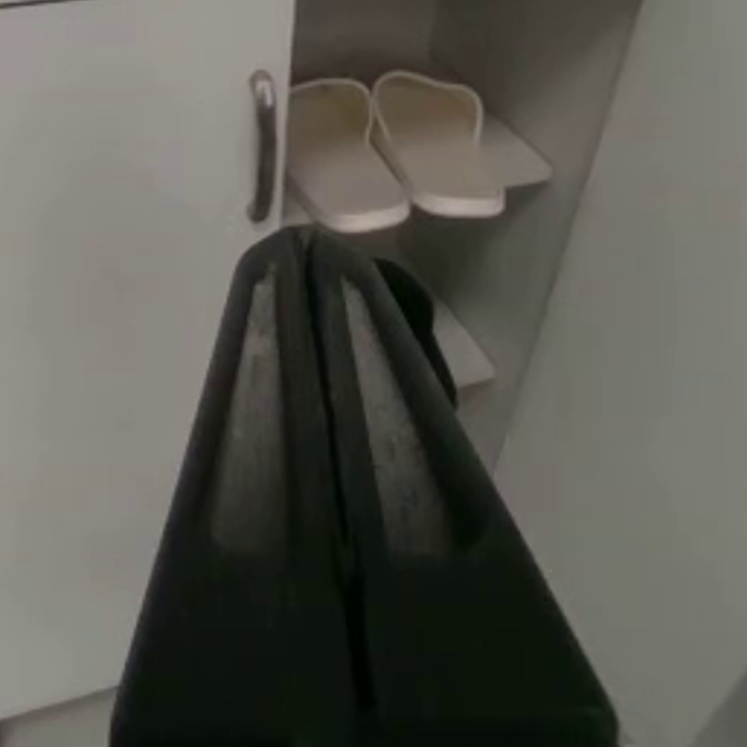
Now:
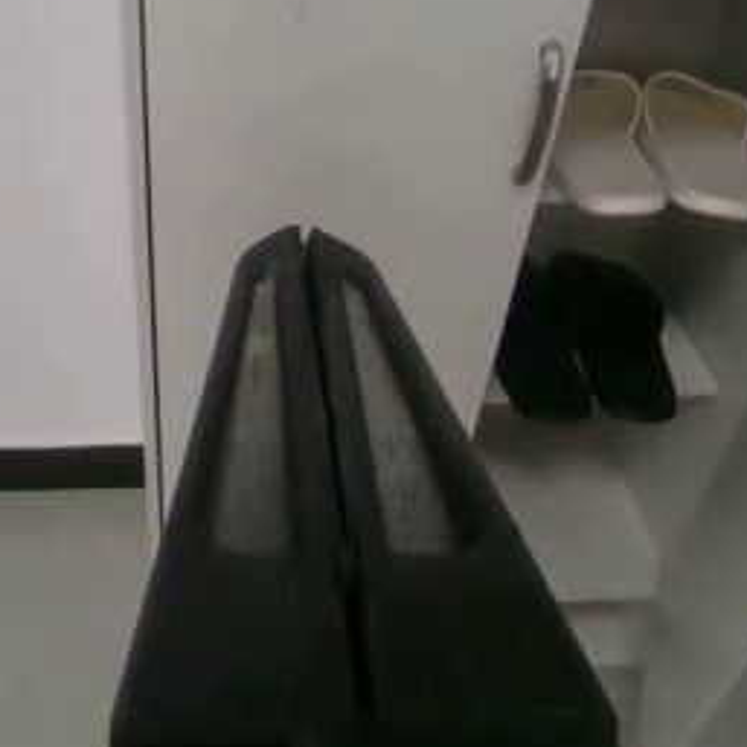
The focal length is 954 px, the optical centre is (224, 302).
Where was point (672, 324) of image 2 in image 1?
[444, 315]
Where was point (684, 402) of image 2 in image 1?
[464, 391]
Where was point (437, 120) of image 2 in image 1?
[154, 169]
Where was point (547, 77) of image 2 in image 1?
[263, 106]
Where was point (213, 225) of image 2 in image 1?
out of view
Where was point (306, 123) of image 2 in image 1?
[7, 194]
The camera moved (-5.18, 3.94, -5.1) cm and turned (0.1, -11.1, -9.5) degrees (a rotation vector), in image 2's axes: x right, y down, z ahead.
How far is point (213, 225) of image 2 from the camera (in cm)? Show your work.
Match in image 1: out of view, so can't triangulate
Estimated depth ≈ 58.3 cm
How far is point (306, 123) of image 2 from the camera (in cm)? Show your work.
Match in image 1: (7, 194)
Lens distortion: small
Corrected for the turn = (7, 194) rotated by (-0.1, 11.1, 9.5) degrees = (215, 180)
Parallax in x = 215 − 306 = -91 px
Pixels from centre = 215 − 224 = -9 px
Depth = (focal length × move right − pixels from centre × move ahead) / parallax = (954 × (-5.18) − (-9) × (-5.1)) / (-91) = (-4941.72 − 45.9) / (-91) = -4987.62 / (-91) = 54.8 cm
